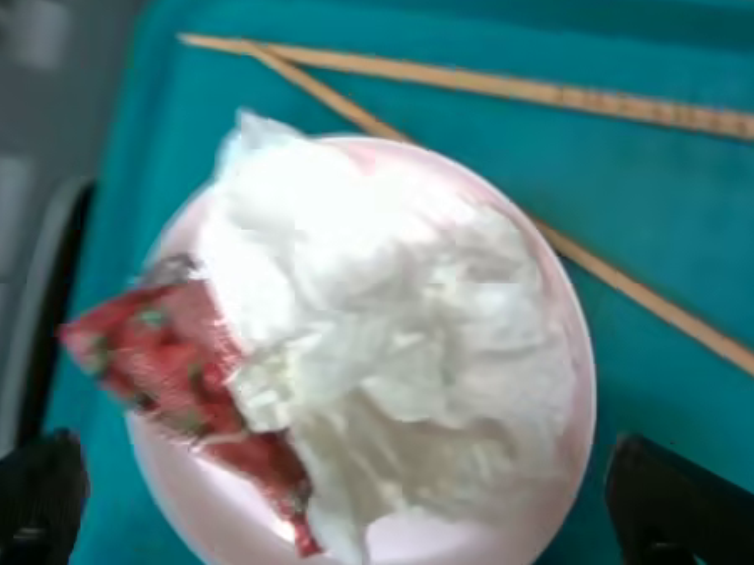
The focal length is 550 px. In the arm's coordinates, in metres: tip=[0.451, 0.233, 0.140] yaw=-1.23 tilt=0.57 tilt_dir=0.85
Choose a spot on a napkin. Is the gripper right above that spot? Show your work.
Napkin: pixel (382, 316)
Spot straight below the gripper: (432, 376)
Error right in the image ≈ -0.018 m
Error up in the image ≈ 0.021 m
Image right, in the arm's axes = (cos(yaw), sin(yaw)) = (cos(-1.23), sin(-1.23)) = (0.334, -0.942)
Image up, in the arm's axes = (-sin(yaw), cos(yaw)) = (0.942, 0.334)
Move = error right * image right + error up * image up = -0.018 * (0.334, -0.942) + 0.021 * (0.942, 0.334) = (0.014, 0.024) m
New position = tip + move = (0.451, 0.233) + (0.014, 0.024) = (0.465, 0.257) m
Distance to move = sqrt(0.014^2 + 0.024^2) = 0.028 m
Lined up (within 0.02 m)? 0.028 >= 0.02, so no
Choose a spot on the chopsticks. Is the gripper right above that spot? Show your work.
Chopsticks: pixel (516, 86)
Spot straight below the gripper: (432, 376)
Error right in the image ≈ 0.031 m
Error up in the image ≈ 0.108 m
Image right, in the arm's axes = (cos(yaw), sin(yaw)) = (cos(-1.23), sin(-1.23)) = (0.334, -0.942)
Image up, in the arm's axes = (-sin(yaw), cos(yaw)) = (0.942, 0.334)
Move = error right * image right + error up * image up = 0.031 * (0.334, -0.942) + 0.108 * (0.942, 0.334) = (0.112, 0.007) m
New position = tip + move = (0.451, 0.233) + (0.112, 0.007) = (0.563, 0.240) m
Distance to move = sqrt(0.112^2 + 0.007^2) = 0.112 m
Lined up (within 0.02 m)? 0.112 >= 0.02, so no
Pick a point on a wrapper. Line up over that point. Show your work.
Wrapper: pixel (173, 373)
Spot straight below the gripper: (432, 376)
Error right in the image ≈ -0.101 m
Error up in the image ≈ -0.003 m
Image right, in the arm's axes = (cos(yaw), sin(yaw)) = (cos(-1.23), sin(-1.23)) = (0.334, -0.942)
Image up, in the arm's axes = (-sin(yaw), cos(yaw)) = (0.942, 0.334)
Move = error right * image right + error up * image up = -0.101 * (0.334, -0.942) + (-0.003) * (0.942, 0.334) = (-0.037, 0.094) m
New position = tip + move = (0.451, 0.233) + (-0.037, 0.094) = (0.414, 0.327) m
Distance to move = sqrt((-0.037)^2 + 0.094^2) = 0.101 m
Lined up to begin with (within 0.02 m)? 0.101 >= 0.02, so no
